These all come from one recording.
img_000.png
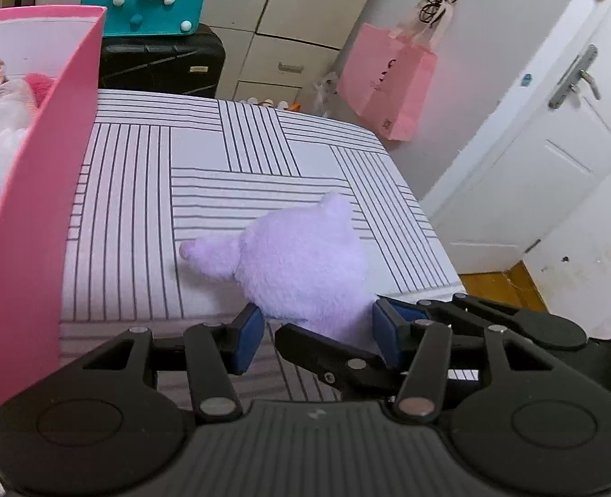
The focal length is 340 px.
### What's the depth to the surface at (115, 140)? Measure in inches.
It's about 10.3 in away.

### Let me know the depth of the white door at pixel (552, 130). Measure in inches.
Approximately 28.5 in.

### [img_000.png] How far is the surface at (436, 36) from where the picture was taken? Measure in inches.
It's roughly 28.3 in from the lens.

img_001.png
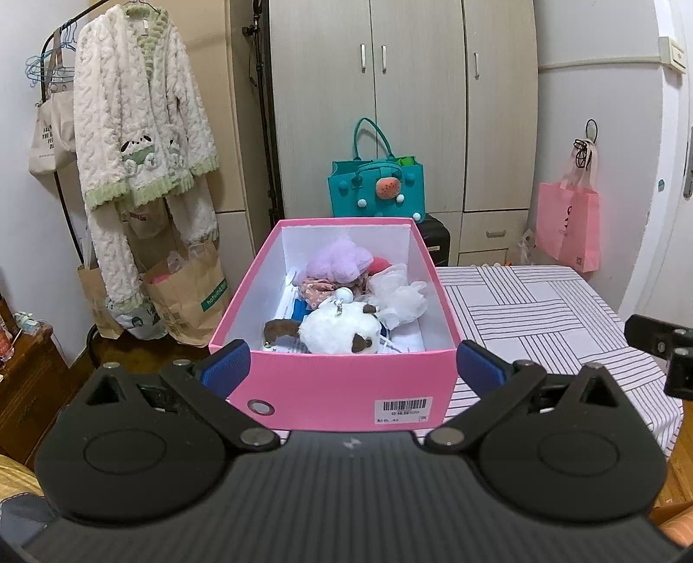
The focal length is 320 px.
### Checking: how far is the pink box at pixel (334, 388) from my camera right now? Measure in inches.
It's about 9.8 in away.

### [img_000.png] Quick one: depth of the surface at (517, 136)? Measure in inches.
Close to 28.4 in.

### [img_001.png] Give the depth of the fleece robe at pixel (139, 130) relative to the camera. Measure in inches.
Roughly 28.0 in from the viewpoint.

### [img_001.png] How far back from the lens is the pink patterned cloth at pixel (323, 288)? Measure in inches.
Estimated at 15.9 in.

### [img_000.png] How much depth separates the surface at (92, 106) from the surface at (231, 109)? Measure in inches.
Estimated 4.5 in.

